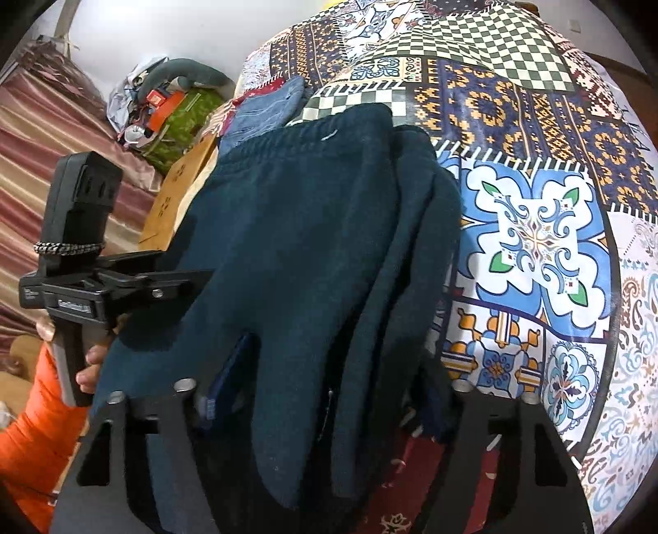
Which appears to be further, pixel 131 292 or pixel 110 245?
pixel 110 245

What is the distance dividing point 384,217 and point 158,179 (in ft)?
6.244

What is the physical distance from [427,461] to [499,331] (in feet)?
0.240

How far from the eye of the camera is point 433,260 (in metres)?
0.088

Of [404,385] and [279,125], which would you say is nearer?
[404,385]

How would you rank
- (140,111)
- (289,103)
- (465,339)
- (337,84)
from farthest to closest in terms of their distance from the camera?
(140,111) > (289,103) > (337,84) > (465,339)

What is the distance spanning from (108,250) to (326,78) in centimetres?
157.7

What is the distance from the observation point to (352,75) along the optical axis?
197 mm

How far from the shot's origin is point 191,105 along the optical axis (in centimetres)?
113.4

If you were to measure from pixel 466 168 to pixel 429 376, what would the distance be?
0.531 feet

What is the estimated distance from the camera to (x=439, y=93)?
0.163 meters

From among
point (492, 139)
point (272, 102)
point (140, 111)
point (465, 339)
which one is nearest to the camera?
point (465, 339)

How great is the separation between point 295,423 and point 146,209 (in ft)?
5.946

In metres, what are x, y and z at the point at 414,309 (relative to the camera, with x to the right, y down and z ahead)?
(0.032, 0.013, 0.084)

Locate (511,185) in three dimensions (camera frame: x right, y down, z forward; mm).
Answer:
(146, -67, 147)

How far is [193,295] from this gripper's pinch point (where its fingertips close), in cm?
7.9

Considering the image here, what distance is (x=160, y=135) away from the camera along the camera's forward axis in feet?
3.739

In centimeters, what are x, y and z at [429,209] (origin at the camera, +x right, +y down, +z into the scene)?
(4.3, -2.5, 9.2)

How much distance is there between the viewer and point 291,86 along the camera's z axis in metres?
0.364

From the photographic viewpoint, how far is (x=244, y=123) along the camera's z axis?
392mm

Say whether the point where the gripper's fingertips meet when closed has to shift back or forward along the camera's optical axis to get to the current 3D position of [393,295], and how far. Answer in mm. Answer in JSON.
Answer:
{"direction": "back", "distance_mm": 41}

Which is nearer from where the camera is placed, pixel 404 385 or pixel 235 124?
pixel 404 385

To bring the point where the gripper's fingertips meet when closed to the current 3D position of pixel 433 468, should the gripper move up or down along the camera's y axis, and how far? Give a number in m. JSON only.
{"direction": "down", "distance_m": 0.052}

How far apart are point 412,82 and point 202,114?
1.531 meters

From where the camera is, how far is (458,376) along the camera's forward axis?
10.2 cm

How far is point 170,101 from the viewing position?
3.380 ft

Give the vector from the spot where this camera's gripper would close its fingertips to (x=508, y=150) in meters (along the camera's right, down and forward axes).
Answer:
(0.152, -0.136, 0.019)
